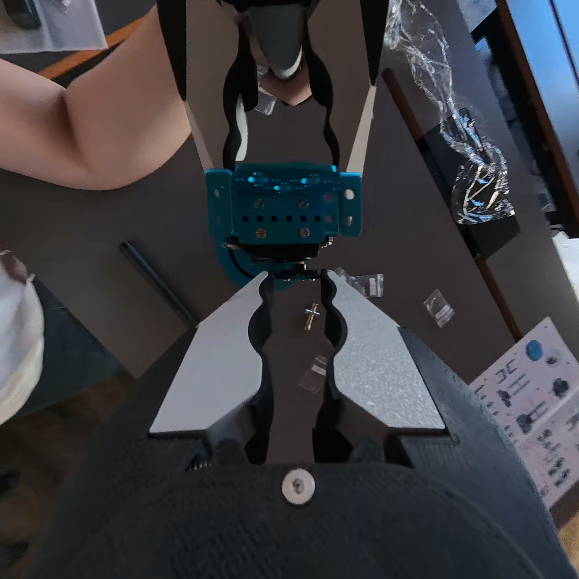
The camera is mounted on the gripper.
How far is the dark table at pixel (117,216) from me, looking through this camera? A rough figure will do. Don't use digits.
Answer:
three hundred eighty-nine millimetres
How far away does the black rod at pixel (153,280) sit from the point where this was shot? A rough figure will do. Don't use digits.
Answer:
three hundred ninety-two millimetres
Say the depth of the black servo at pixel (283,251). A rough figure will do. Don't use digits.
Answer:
one hundred forty millimetres
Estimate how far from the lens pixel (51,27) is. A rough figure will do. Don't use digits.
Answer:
six hundred forty millimetres
